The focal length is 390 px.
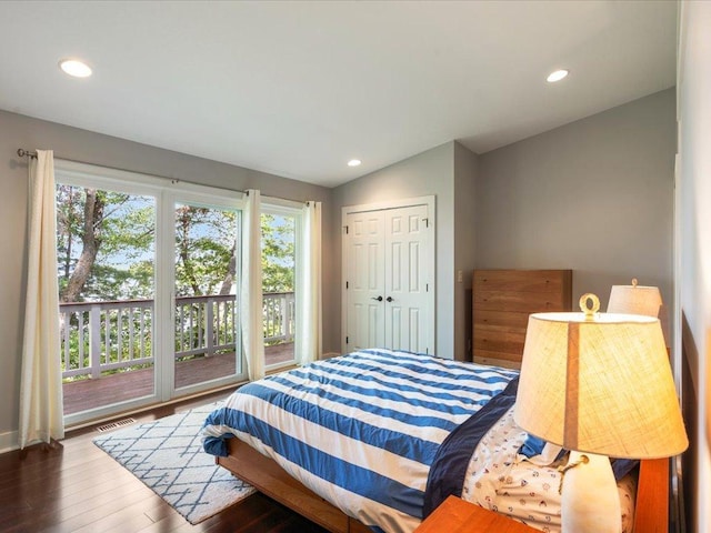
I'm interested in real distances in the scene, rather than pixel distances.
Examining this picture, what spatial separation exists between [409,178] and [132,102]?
106 inches

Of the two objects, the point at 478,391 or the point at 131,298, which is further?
the point at 131,298

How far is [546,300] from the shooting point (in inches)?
144

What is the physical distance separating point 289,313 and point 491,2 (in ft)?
12.3

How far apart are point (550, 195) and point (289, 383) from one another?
333 centimetres

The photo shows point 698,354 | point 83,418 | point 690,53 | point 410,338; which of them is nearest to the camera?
point 698,354

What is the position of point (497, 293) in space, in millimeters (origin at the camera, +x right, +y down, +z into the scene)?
(1417, 272, 3869)

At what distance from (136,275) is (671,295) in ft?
15.4

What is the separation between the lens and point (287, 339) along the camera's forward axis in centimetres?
486

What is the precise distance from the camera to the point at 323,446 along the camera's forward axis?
1.65 meters

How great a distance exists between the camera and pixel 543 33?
7.73ft

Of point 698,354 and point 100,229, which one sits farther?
point 100,229

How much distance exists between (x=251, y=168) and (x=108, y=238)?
1540mm

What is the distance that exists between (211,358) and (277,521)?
2.57m

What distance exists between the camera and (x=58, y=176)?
2.88 m

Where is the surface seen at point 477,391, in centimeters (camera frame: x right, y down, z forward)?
(63, 65, 202)

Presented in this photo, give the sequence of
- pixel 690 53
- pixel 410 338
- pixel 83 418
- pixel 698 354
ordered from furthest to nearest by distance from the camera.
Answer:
pixel 410 338, pixel 83 418, pixel 690 53, pixel 698 354

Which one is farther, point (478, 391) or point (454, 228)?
point (454, 228)

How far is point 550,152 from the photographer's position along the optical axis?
402cm

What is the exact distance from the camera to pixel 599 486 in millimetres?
816

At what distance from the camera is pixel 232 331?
4227mm

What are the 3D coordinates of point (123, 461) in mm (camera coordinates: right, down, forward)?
(-1473, 1239, 2459)

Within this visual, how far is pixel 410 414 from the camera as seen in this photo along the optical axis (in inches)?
67.4
